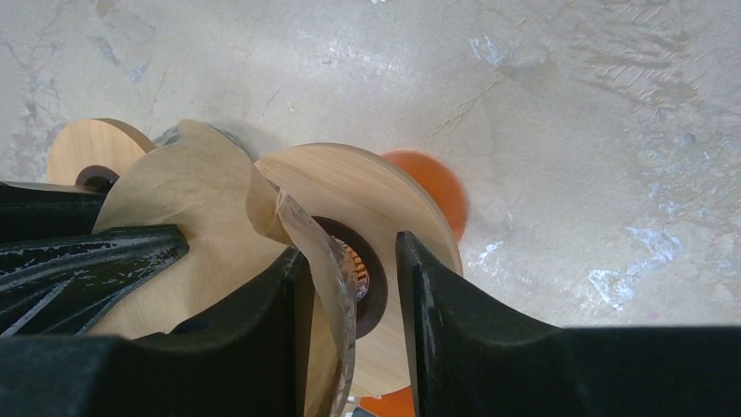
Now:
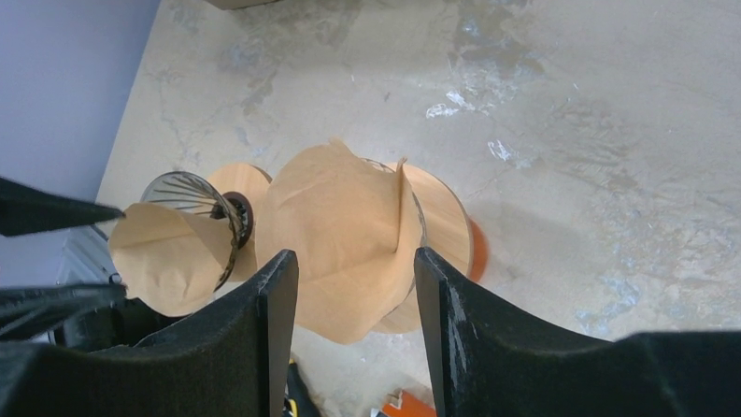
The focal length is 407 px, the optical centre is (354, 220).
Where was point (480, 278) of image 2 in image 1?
[462, 238]
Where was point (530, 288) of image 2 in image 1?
[533, 245]
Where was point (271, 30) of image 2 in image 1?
out of view
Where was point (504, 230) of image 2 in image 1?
[497, 170]
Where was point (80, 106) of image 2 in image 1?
out of view
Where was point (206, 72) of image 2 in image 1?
out of view
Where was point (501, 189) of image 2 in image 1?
[492, 111]
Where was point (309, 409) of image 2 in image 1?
hidden
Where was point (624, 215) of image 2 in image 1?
[671, 142]
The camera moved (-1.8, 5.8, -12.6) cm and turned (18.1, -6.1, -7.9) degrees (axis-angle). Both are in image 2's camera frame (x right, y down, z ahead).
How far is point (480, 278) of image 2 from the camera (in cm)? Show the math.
Match in image 1: (462, 238)
Lens distortion: small
Corrected for the turn = (462, 238) rotated by (-18.1, 6.1, 7.9) degrees = (507, 396)
Shift in y = 396 - 278 = 118 px
Pixels from centre = 396 - 220 = 176 px
Depth = (focal length * move down - pixels from centre * move ahead) / shift = (407 * 5.8 - 176 * (-12.6)) / 118 = (2360.6 - (-2217.6)) / 118 = 4578.2 / 118 = 38.8 cm
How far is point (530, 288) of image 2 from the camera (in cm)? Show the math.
Match in image 1: (533, 245)
Lens distortion: small
Corrected for the turn = (533, 245) rotated by (-18.1, 6.1, 7.9) degrees = (591, 419)
Shift in y = 419 - 288 = 131 px
Pixels from centre = 419 - 220 = 199 px
Depth = (focal length * move down - pixels from centre * move ahead) / shift = (407 * 5.8 - 199 * (-12.6)) / 131 = (2360.6 - (-2507.4)) / 131 = 4868 / 131 = 37.2 cm
